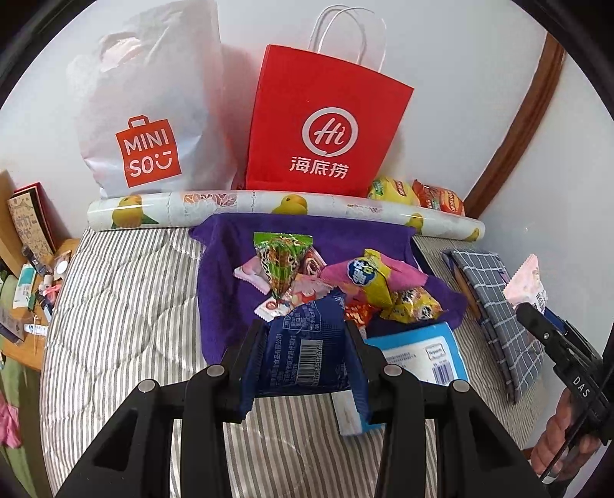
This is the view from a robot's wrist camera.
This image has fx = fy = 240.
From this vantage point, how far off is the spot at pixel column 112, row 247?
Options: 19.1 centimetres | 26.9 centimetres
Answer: 26.9 centimetres
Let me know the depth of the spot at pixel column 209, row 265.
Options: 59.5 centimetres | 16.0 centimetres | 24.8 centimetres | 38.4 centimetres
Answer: 24.8 centimetres
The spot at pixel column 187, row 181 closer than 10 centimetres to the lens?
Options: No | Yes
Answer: No
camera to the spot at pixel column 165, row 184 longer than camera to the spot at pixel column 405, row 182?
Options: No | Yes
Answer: No
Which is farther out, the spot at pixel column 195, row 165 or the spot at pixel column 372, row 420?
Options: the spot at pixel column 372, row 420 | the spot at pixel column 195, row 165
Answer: the spot at pixel column 195, row 165
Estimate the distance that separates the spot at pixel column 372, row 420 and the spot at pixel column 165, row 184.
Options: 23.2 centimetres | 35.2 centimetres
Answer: 35.2 centimetres
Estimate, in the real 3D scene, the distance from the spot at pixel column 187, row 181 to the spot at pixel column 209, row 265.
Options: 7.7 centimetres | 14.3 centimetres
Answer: 14.3 centimetres
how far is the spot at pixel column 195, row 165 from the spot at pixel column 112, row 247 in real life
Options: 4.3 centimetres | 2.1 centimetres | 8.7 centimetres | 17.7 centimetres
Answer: 17.7 centimetres
